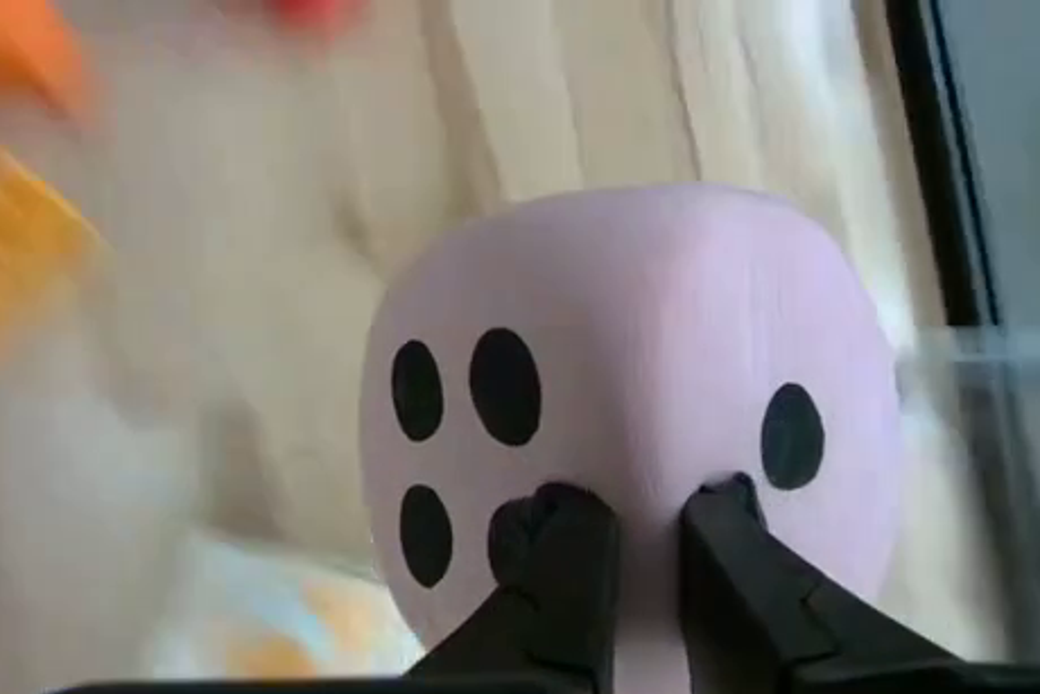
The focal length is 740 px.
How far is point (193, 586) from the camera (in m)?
0.234
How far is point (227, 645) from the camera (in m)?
0.236
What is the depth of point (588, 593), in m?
0.072
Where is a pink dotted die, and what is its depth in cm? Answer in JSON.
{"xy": [634, 430], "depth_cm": 10.0}
